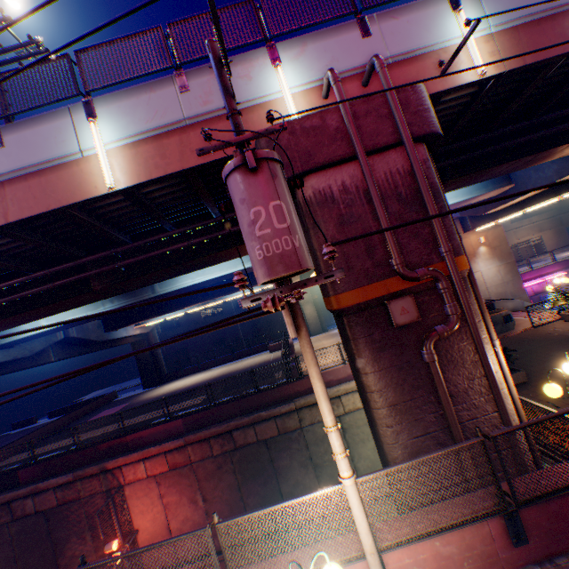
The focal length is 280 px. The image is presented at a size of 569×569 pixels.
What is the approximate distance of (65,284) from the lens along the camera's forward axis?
419 inches

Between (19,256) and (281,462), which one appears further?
(281,462)

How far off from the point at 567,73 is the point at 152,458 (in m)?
23.3

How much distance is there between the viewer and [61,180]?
7352 mm

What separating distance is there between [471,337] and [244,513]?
5509 millimetres

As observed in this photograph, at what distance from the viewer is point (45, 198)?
7.32 meters

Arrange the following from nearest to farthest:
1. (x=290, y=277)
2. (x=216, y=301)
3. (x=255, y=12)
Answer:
(x=290, y=277) → (x=255, y=12) → (x=216, y=301)

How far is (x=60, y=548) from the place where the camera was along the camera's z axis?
14.7 m

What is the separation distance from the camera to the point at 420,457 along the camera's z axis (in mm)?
4543

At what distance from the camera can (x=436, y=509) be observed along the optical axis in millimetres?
4996

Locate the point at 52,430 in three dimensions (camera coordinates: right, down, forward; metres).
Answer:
(-21.97, 13.87, 26.98)

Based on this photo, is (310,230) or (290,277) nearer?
(290,277)

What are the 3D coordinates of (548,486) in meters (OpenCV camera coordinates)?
(4.19, 3.22, 4.52)

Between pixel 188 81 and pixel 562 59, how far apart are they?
398 inches

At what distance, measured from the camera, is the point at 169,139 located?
24.3ft

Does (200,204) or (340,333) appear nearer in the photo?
(340,333)

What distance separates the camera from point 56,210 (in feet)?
24.1

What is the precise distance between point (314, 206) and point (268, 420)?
40.8 feet

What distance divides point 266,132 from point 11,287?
11.9m

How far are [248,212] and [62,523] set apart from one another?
20616 mm

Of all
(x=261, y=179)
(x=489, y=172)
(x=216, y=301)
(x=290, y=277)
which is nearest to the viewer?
(x=261, y=179)

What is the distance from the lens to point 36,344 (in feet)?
64.2

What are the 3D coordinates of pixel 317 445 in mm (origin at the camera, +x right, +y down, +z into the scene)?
(1755, 8495, 14977)
